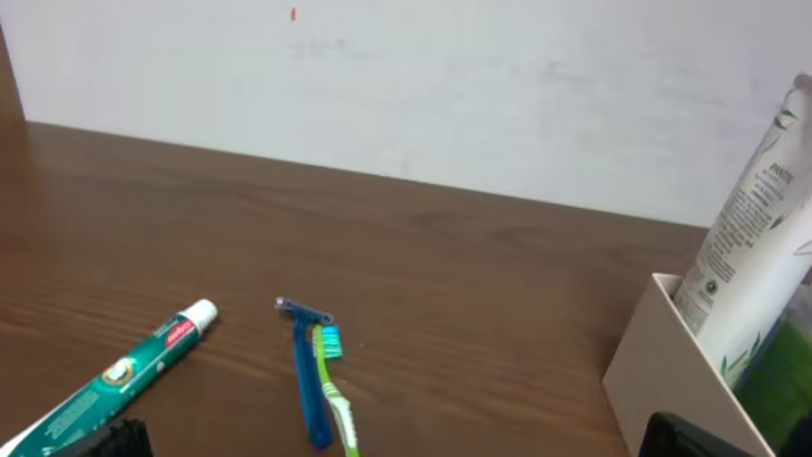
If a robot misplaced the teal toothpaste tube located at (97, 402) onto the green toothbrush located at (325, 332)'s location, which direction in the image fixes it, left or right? Left
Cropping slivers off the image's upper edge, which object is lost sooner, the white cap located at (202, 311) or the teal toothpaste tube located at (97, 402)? The white cap
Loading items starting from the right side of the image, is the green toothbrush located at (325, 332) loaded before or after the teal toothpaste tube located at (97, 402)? Before
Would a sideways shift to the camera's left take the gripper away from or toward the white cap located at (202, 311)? Toward
